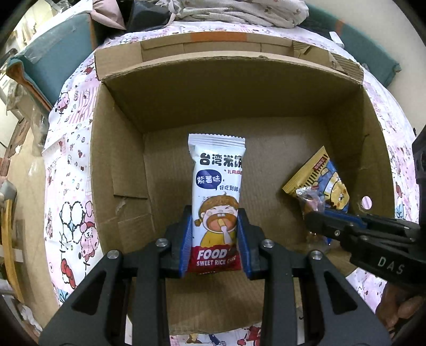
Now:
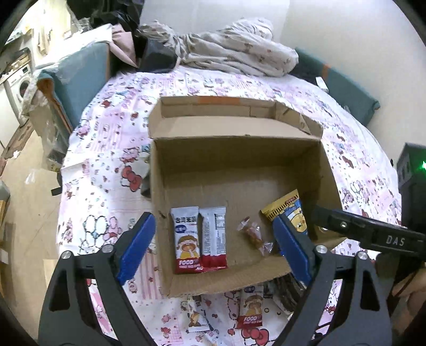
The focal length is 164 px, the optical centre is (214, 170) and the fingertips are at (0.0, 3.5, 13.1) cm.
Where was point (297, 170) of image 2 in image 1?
[332, 125]
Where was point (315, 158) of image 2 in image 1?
[356, 108]
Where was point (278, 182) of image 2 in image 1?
[308, 139]
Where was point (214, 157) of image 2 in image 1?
[212, 102]
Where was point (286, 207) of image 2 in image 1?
[318, 176]
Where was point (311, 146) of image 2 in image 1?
[350, 91]
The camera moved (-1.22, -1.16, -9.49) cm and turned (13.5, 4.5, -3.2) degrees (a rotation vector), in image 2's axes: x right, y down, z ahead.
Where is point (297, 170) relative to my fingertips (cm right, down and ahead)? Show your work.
Match in image 1: (332, 125)
Lens distortion: too large to triangulate
Depth: about 31.8 cm
Right of the camera: about 17.7 cm
Down from the camera: about 0.0 cm
Offset = (right, down, depth) - fingertips = (17.7, 0.0, 31.8) - (0.0, 3.5, 13.1) = (17.7, -3.5, 18.7) cm
Between the fingers? no
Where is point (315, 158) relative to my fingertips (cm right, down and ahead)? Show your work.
Match in image 1: (356, 108)
Lens distortion: too large to triangulate
Depth: about 26.4 cm
Right of the camera: about 18.9 cm
Down from the camera: about -2.3 cm
Offset = (right, down, depth) - fingertips = (18.9, -2.3, 26.4) - (0.0, 3.5, 13.1) = (18.9, -5.8, 13.3) cm
Between the fingers? no
